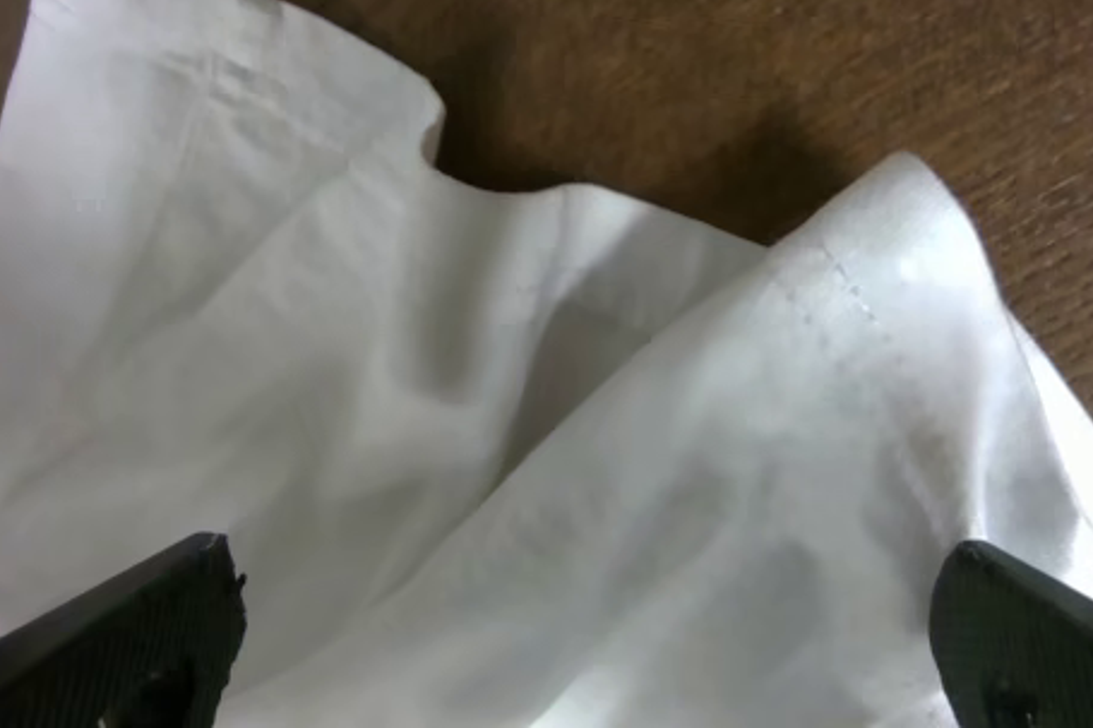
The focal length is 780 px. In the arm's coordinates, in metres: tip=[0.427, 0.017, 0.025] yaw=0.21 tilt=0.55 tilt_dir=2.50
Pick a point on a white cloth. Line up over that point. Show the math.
White cloth: pixel (265, 342)
Where the gripper would land: (648, 519)
Offset right in the picture ~ -0.082 m
Offset up in the picture ~ 0.024 m
Picture right, in the arm's axes = (cos(yaw), sin(yaw)) = (cos(0.21), sin(0.21)) = (0.978, 0.208)
Picture up, in the arm's axes = (-sin(yaw), cos(yaw)) = (-0.208, 0.978)
Move = offset right * picture right + offset up * picture up = -0.082 * (0.978, 0.208) + 0.024 * (-0.208, 0.978) = (-0.085, 0.006) m
Goal = tip + move = (0.427, 0.017) + (-0.085, 0.006) = (0.342, 0.023) m
Distance to move = sqrt((-0.085)**2 + 0.006**2) = 0.085 m
Lined up before the move (within 0.02 m)? 0.085 >= 0.02, so no
